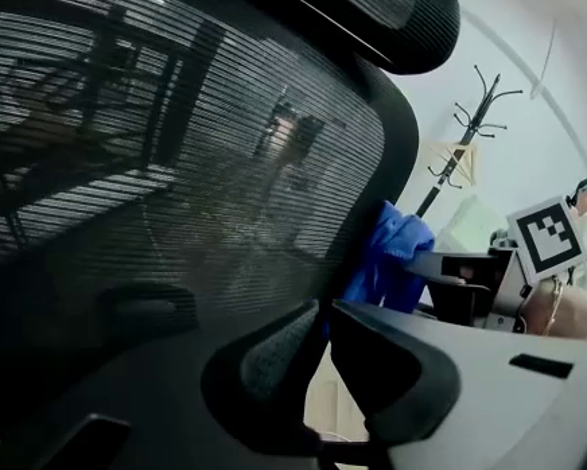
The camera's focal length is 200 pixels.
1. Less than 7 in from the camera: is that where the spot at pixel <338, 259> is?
no
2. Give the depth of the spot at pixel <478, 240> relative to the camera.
roughly 45.2 in
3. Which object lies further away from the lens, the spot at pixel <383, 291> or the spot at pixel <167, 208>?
the spot at pixel <383, 291>
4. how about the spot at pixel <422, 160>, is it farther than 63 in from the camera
no
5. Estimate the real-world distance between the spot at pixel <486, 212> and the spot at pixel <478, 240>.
roughly 8.8 in
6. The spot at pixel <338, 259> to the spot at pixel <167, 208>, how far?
roughly 8.0 in
